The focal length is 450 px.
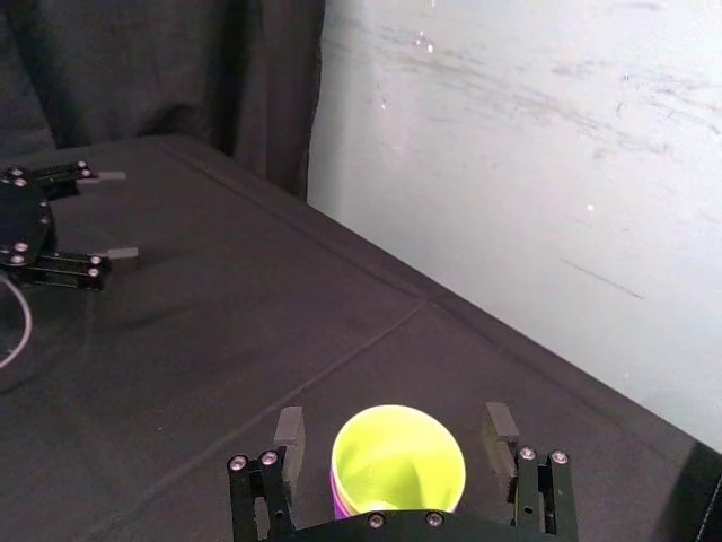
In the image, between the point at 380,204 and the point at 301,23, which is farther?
the point at 380,204

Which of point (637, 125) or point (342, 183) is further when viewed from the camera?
point (342, 183)

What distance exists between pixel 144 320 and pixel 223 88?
51.0 cm

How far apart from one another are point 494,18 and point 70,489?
685 mm

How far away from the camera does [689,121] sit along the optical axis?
0.485 metres

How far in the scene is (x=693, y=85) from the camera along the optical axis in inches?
18.63

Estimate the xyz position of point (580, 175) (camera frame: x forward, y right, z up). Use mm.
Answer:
(590, 287, 137)

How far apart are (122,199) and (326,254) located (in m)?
0.286

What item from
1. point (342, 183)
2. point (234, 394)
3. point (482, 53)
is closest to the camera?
point (234, 394)

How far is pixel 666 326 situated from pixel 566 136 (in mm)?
282

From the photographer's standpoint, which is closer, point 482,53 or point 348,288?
point 348,288

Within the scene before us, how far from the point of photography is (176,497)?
27.7 cm

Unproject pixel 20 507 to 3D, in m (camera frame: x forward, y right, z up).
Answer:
(0.263, -0.205, -0.137)

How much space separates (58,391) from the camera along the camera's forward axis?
13.00 inches

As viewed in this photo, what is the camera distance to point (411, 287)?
1.568ft

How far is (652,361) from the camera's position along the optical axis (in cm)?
60.3

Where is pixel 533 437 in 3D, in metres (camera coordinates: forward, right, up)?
(0.339, 0.129, -0.122)

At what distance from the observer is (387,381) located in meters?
0.371

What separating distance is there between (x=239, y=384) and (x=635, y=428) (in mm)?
319

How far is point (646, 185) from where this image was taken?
0.537m

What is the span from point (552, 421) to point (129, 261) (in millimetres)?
341

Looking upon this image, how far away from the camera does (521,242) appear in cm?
68.7

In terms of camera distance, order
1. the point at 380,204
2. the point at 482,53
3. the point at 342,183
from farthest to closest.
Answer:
the point at 342,183 → the point at 380,204 → the point at 482,53
